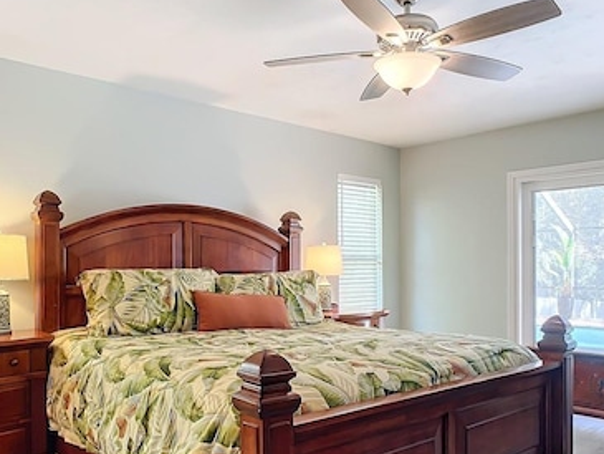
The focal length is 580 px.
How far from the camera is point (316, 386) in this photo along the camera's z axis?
200 centimetres

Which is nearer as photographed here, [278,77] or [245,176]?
[278,77]

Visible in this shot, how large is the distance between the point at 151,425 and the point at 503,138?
14.5ft

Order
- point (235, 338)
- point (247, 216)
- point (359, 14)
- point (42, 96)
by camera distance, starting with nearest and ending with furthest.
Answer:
point (359, 14), point (235, 338), point (42, 96), point (247, 216)

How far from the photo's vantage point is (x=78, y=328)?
3.52 m

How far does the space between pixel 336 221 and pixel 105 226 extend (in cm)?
239

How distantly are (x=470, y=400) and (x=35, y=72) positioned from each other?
3.29 meters

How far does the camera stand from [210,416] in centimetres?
189

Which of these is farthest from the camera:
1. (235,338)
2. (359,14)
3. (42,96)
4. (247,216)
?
(247,216)

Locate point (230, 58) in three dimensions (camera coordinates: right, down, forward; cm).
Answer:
(-44, -103, 364)

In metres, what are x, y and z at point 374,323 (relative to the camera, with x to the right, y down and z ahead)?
(0.64, 0.87, 5.12)

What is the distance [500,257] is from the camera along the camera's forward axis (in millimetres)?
5458

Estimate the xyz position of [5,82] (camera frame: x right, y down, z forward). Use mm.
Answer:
(-1858, -900, 3647)

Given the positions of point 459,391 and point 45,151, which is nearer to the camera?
point 459,391

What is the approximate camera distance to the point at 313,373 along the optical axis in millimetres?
2100

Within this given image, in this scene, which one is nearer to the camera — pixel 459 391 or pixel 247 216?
pixel 459 391

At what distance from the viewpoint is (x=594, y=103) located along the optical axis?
4660 mm

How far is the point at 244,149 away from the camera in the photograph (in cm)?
489

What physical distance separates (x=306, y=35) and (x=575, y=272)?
10.7ft

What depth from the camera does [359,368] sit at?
7.30 feet

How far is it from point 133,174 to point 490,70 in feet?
8.34

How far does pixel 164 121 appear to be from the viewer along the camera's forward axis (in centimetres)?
441

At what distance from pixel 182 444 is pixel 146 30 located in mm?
2276
